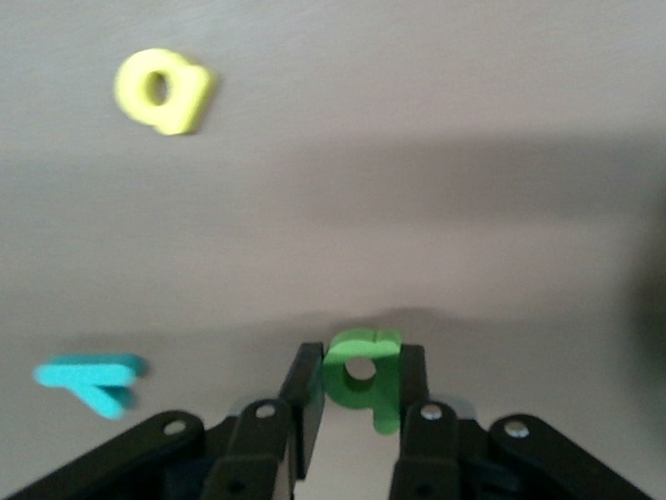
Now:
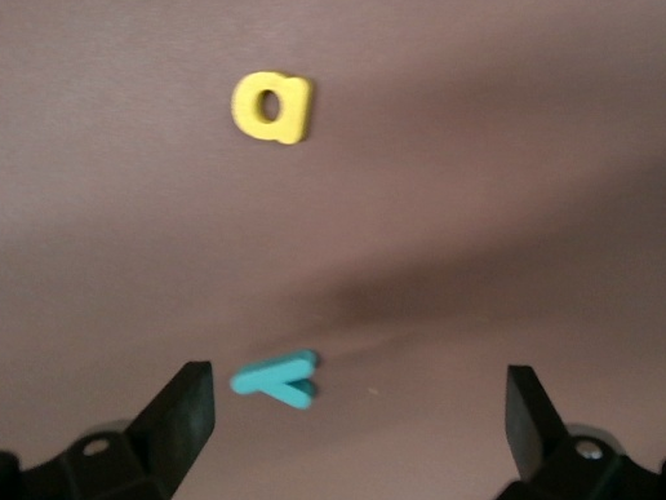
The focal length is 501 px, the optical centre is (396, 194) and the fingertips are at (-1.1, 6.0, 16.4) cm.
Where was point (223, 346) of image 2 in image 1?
[40, 328]
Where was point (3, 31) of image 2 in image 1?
out of view
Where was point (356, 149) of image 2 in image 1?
[245, 159]
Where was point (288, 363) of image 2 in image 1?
[106, 366]
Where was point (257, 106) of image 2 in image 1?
[143, 86]
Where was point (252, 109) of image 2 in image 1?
[136, 87]
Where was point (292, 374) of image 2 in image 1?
[106, 378]
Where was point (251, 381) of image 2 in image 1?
[57, 375]
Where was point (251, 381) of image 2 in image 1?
[58, 374]
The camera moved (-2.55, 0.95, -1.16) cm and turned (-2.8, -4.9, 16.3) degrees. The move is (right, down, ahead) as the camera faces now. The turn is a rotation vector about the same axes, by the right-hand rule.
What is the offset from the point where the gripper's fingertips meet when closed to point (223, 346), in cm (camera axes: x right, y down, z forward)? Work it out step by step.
In image 1: (40, 328)
Lens distortion: small
Without the rotation = (40, 328) rotated by (2.8, 4.9, -16.3) degrees = (149, 378)
Shift in x = 149 - 223 = -74 px
Pixels from centre = 149 - 396 = -247 px
Depth = (focal length * move right - pixels from centre * move ahead) / shift = (501 * (-2.55) - (-247) * (-1.16)) / (-74) = (-1277.55 - 286.52) / (-74) = -1564.07 / (-74) = 21.1 cm
Right of the camera = (x - centre x) * depth / focal length = (223 - 396) * 21.1 / 501 = -7.3 cm
Down from the camera = (y - centre y) * depth / focal length = (346 - 194) * 21.1 / 501 = 6.4 cm
Offset = (right, down, depth) - fingertips = (-7.3, 6.4, 21.1) - (-1.1, 6.0, 16.4) = (-6.2, 0.4, 4.7) cm
Between the fingers? no
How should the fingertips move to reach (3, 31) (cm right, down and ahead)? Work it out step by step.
In image 1: out of view, so can't triangulate
Depth by eye ≈ 18.1 cm
Right of the camera ≈ -14.4 cm
Down from the camera ≈ -6.0 cm
Offset = (right, down, depth) - fingertips = (-14.4, -6.0, 18.1) - (-1.1, 6.0, 16.4) = (-13.3, -12.0, 1.7) cm
Between the fingers? no
